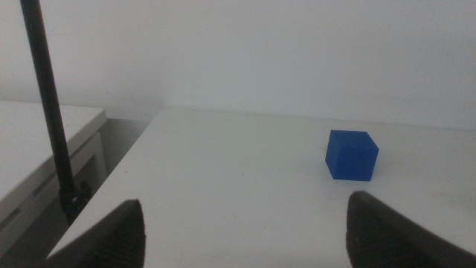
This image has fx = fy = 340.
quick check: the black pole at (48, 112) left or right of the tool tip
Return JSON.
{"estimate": "left"}
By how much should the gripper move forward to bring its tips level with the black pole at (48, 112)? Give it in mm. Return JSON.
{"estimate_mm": 322}
